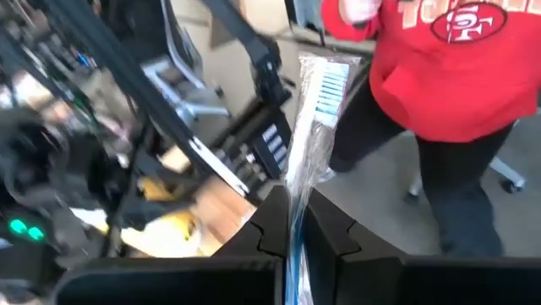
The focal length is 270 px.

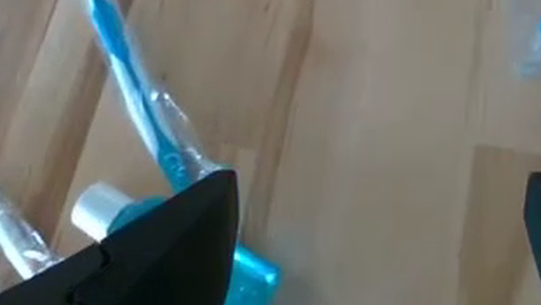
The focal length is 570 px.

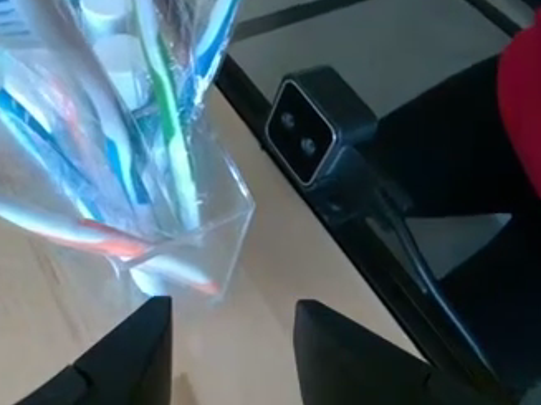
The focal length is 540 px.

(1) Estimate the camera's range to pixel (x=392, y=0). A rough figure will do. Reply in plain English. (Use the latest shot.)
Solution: Pixel (x=392, y=0) sits about 192 centimeters away.
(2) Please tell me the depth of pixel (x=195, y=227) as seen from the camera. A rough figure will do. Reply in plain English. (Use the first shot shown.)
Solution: About 54 centimeters from the camera.
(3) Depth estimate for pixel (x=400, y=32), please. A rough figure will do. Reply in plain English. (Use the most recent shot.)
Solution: About 183 centimeters from the camera.
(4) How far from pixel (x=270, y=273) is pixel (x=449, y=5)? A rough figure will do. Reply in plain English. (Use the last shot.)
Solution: About 192 centimeters.
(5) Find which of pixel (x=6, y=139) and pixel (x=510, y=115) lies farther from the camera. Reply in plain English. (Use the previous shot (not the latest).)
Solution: Looks like pixel (x=6, y=139).
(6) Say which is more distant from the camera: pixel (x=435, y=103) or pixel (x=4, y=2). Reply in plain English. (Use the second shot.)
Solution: Looks like pixel (x=4, y=2).
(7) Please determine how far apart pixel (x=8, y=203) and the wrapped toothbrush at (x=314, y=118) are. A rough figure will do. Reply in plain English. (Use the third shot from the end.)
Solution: Straight line: 38 centimeters.
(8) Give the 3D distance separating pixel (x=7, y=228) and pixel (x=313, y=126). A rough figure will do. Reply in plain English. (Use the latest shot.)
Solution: Roughly 16 centimeters in a straight line.
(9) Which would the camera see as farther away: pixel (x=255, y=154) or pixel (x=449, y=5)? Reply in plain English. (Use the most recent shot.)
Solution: I'd go with pixel (x=449, y=5).
